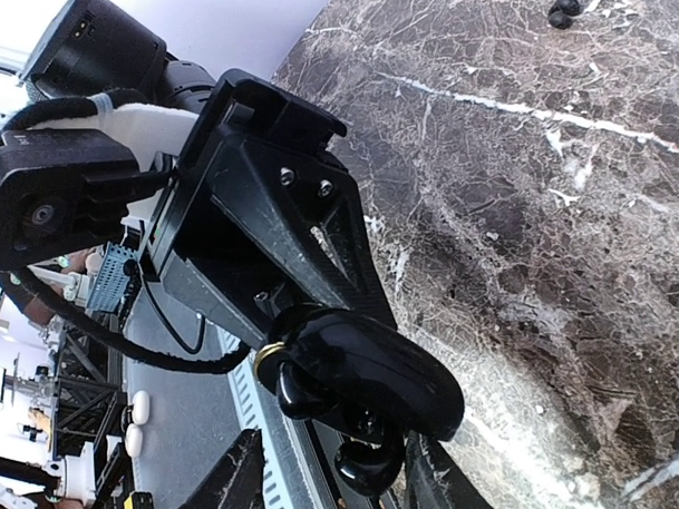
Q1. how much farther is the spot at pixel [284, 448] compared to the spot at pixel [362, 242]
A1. Around 122 millimetres.

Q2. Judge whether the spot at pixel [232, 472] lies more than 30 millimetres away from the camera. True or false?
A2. True.

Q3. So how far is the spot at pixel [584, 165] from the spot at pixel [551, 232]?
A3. Around 41 millimetres.

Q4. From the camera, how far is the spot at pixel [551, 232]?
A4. Around 174 millimetres.

